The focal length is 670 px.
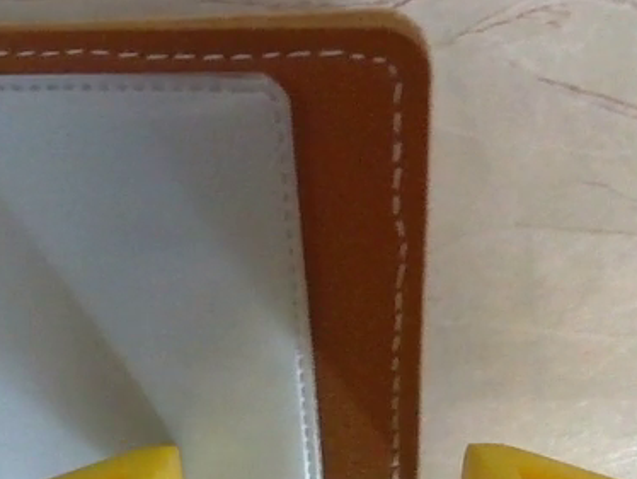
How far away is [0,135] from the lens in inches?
3.21

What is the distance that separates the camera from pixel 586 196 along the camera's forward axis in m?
0.09

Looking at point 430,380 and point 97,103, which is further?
point 430,380

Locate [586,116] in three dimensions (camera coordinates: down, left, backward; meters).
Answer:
(-0.016, -0.034, -0.085)

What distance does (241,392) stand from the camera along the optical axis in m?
0.10

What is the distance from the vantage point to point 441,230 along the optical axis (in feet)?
0.30

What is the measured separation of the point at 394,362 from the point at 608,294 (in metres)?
0.03

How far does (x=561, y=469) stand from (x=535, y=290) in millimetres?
26

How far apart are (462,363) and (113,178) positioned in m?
0.06

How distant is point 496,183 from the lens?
0.292 ft

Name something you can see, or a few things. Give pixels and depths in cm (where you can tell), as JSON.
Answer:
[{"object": "clear pocket", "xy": [114, 259]}, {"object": "bare worktop", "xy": [625, 157], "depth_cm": 8.7}]

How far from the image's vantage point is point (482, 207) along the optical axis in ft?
0.30

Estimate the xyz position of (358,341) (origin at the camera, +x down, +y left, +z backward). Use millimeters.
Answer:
(14, -6, -93)

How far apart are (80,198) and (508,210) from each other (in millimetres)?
56

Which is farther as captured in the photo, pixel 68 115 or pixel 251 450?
pixel 251 450

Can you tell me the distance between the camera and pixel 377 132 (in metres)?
0.08

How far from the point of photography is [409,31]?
0.08 metres
